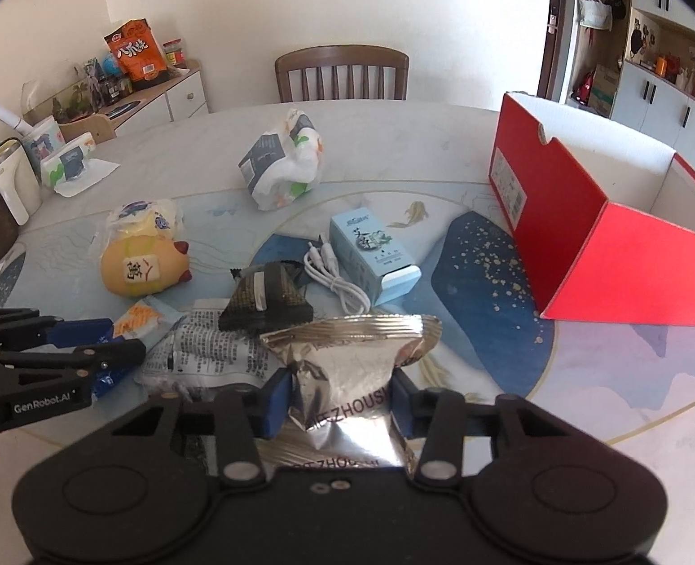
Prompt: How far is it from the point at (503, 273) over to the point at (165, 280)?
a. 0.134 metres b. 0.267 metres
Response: b.

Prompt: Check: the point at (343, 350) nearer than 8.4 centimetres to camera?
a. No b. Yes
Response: a.

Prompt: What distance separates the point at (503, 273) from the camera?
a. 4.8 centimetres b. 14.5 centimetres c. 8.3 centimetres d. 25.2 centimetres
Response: d.

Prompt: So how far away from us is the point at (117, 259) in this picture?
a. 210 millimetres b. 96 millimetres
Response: a.

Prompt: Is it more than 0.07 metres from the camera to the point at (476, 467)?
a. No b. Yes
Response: b.

